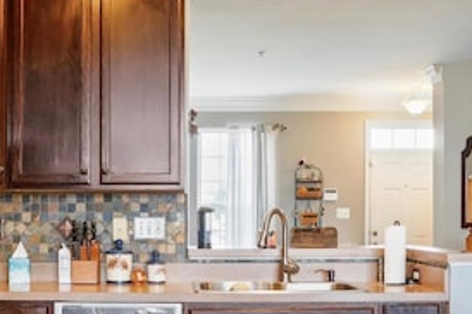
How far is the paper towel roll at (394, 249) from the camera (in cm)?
376.2
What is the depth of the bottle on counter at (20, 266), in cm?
368.2
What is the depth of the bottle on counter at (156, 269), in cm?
375.4
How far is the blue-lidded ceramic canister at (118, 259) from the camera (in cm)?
372.5
